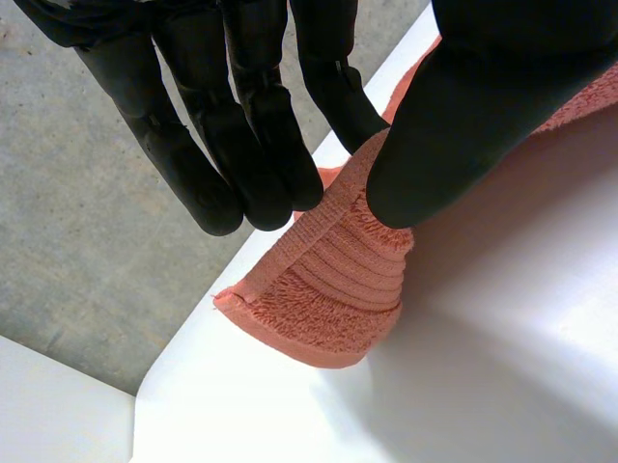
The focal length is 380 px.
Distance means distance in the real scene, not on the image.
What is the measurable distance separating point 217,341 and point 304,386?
0.21m

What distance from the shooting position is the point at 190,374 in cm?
45.9

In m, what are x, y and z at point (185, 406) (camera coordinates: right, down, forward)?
(-0.136, 0.189, 0.414)

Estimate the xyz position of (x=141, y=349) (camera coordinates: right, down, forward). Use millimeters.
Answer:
(-261, 179, 584)

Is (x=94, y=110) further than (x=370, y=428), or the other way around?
(x=94, y=110)

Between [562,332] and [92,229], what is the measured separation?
557mm

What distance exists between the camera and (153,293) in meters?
0.58

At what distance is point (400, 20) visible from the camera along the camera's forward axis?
668 mm

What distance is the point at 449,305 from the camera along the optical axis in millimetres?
219

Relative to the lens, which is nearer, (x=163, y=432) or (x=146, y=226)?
(x=163, y=432)

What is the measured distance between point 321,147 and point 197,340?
35.6cm

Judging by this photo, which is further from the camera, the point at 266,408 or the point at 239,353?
the point at 239,353

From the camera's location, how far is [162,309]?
587 mm

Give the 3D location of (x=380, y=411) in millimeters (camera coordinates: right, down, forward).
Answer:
(41, 101, 215)

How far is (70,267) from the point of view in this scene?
1.730ft

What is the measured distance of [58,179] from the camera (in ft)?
1.66

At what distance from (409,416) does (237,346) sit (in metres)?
0.25

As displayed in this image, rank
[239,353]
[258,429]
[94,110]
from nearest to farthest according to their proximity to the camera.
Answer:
[258,429] < [239,353] < [94,110]

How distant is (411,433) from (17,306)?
55.1cm

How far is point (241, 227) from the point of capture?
2.009 ft

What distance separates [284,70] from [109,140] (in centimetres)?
28.2

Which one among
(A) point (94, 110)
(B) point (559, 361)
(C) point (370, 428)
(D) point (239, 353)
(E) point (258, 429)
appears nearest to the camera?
(B) point (559, 361)

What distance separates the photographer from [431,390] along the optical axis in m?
0.20
